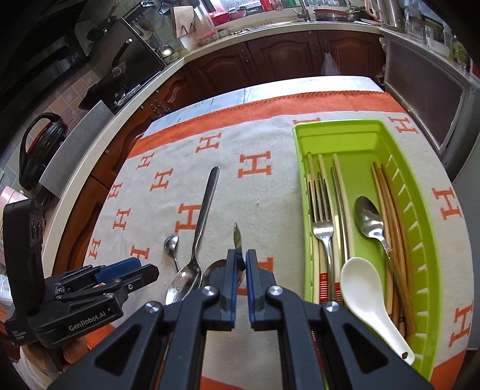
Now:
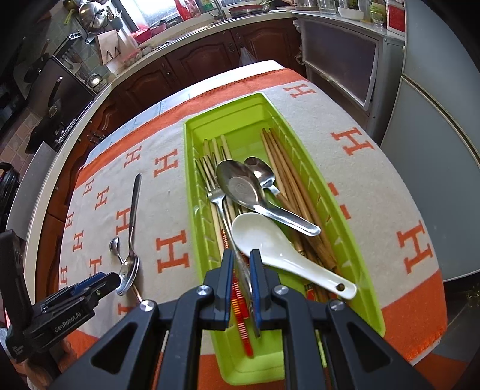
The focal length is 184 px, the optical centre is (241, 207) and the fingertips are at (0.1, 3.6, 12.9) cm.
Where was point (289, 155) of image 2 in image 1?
[401, 205]
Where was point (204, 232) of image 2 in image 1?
[307, 273]
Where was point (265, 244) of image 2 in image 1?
[363, 299]
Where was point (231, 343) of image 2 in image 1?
out of view
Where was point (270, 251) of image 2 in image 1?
[367, 306]
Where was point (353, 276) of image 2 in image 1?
[422, 347]
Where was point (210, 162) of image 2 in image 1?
[319, 185]
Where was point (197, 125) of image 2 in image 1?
[306, 134]
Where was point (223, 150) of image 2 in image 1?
[335, 174]
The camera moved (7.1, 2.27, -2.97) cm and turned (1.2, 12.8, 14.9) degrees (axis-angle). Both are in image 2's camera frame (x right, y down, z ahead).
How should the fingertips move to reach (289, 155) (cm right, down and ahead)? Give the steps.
Same point in image 1: (401, 205)
Lens distortion: too large to triangulate
Depth: about 20.0 cm
Right of the camera: about 5.6 cm
Down from the camera: about -5.9 cm
Offset = (right, down, depth) - fingertips = (5.6, -5.9, 20.0) - (0.1, 3.6, 12.9) = (5.5, -9.5, 7.1) cm
Would the fingertips close on that exact spot? no
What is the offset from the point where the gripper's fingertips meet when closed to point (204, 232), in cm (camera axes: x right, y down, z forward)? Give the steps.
Same point in image 1: (307, 273)
Lens distortion: too large to triangulate
Depth: about 16.4 cm
Right of the camera = (x - centre x) * depth / focal length = (204 - 241) * 16.4 / 184 = -3.3 cm
Down from the camera = (y - centre y) * depth / focal length = (232 - 207) * 16.4 / 184 = 2.2 cm
Offset = (right, down, depth) - fingertips = (-3.3, 2.2, 16.4) - (0.1, 3.6, 12.9) = (-3.4, -1.4, 3.5) cm
Would the fingertips close on that exact spot? no
